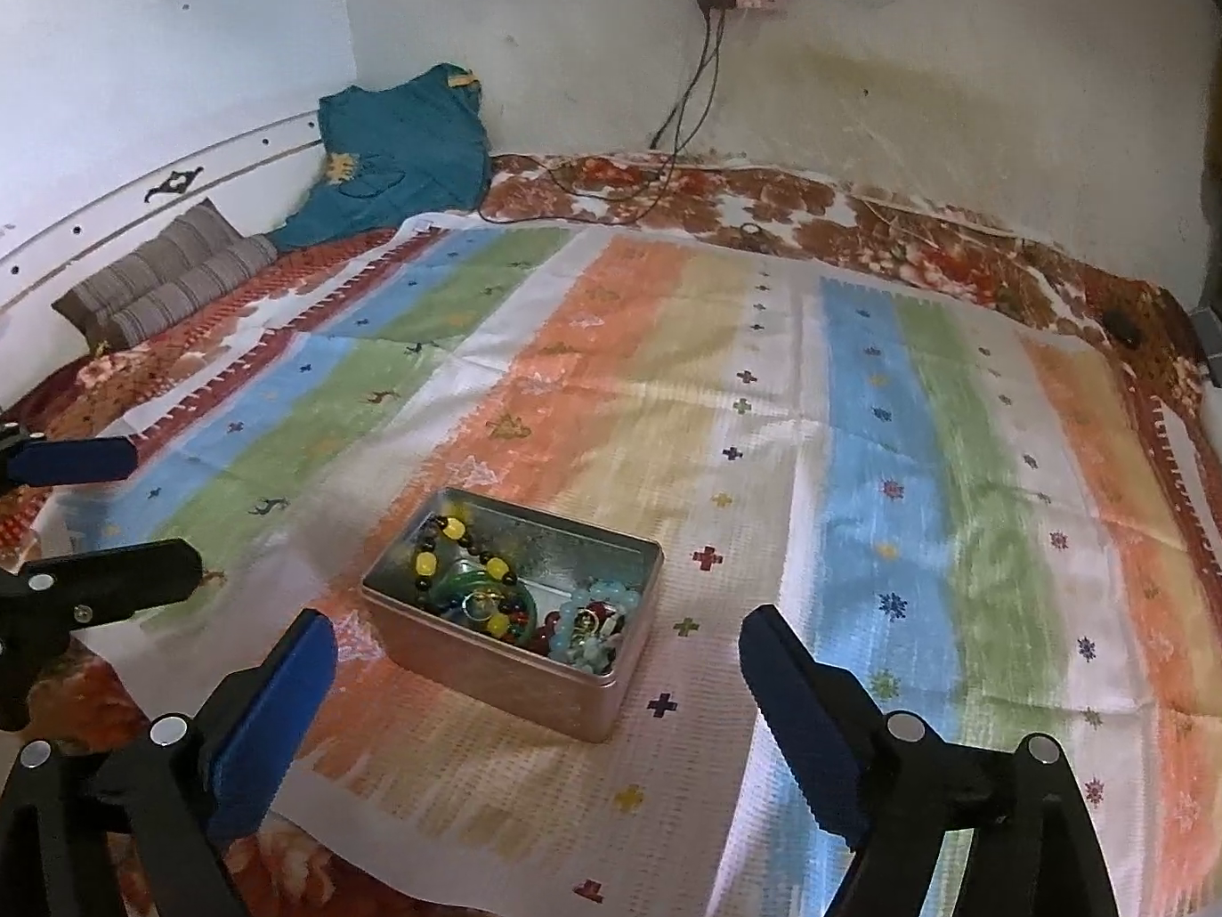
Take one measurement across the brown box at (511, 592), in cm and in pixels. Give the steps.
Physical span ~ 11.2 cm
Edge pixels: (473, 697), (541, 511)
Apparent span = sqrt((541 - 473)**2 + (697 - 511)**2) = 198 px
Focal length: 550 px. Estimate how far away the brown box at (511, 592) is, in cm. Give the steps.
Distance = focal length * physical span / apparent span = 550 * 11.2 / 198 = 31.1 cm
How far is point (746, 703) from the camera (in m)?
0.261
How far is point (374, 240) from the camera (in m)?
0.891
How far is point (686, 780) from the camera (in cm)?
23.4
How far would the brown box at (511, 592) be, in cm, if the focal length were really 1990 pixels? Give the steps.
Distance = focal length * physical span / apparent span = 1990 * 11.2 / 198 = 112.6 cm
